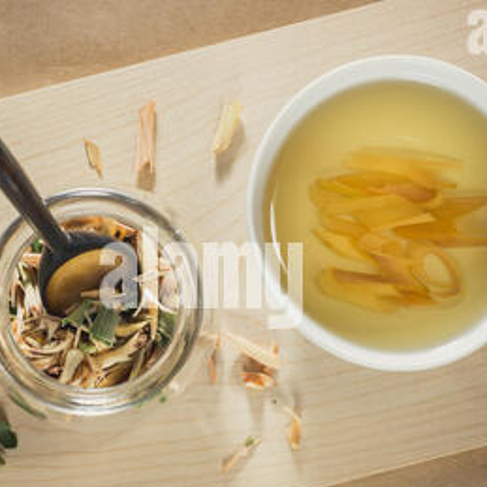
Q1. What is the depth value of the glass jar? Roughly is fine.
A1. 36 centimeters

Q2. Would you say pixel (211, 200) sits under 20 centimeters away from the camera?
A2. No

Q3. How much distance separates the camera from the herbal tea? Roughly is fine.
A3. 37 centimeters

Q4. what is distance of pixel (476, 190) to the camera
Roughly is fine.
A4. 37 centimeters

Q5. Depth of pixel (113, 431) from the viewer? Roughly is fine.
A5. 39 centimeters

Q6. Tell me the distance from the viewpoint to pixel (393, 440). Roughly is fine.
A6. 40 centimeters

